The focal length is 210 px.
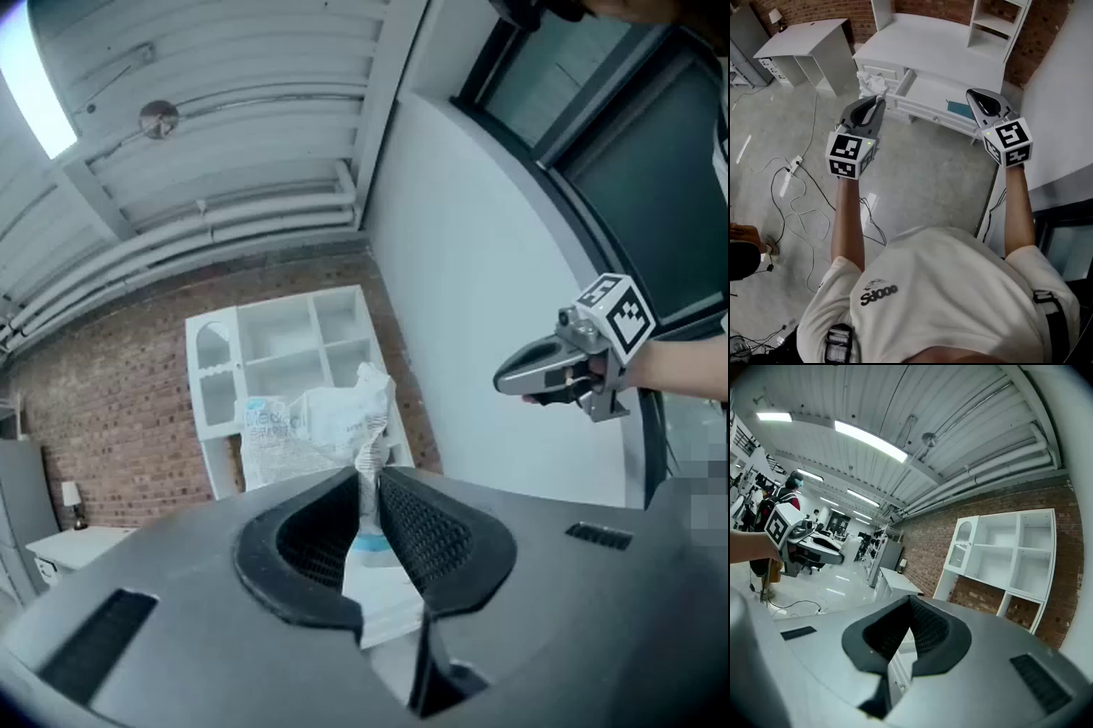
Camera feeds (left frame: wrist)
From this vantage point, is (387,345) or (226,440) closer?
(226,440)

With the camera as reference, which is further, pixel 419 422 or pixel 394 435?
pixel 419 422

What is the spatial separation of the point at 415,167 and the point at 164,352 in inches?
75.99

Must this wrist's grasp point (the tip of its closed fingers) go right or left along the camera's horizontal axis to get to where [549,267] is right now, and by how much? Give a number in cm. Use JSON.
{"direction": "right", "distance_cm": 58.3}

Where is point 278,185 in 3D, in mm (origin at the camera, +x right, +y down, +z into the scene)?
(-623, -1303, 1231)

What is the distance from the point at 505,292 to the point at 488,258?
0.516 ft

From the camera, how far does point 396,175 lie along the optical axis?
3.535ft

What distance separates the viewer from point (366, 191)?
1.332 m

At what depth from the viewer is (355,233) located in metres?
1.661

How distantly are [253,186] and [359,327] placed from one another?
1.300m

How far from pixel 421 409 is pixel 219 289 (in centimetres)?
168.0

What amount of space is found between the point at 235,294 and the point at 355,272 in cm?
90.3

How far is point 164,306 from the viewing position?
1192 mm

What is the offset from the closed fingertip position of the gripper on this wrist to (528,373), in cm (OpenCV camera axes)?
(17.5, -4.3, 9.5)

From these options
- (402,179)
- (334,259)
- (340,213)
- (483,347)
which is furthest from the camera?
(334,259)

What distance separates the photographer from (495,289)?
76.1 centimetres

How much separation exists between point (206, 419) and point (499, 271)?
144.0cm

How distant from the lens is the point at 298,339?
130.8cm

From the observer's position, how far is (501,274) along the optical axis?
711mm

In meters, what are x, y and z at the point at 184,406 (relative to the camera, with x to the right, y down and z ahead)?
(-1.141, 0.268, 1.114)

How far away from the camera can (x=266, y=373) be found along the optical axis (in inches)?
48.16

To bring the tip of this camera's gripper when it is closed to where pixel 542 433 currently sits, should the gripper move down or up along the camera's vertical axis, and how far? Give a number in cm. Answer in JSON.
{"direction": "down", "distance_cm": 21.7}

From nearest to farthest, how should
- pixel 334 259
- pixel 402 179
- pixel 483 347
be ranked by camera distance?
pixel 483 347 < pixel 402 179 < pixel 334 259

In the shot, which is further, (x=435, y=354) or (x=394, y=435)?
(x=435, y=354)

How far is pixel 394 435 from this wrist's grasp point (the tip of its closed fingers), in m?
1.063

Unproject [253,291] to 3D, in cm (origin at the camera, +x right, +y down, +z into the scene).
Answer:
(-77.4, -51.7, 136.7)

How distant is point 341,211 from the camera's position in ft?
4.307
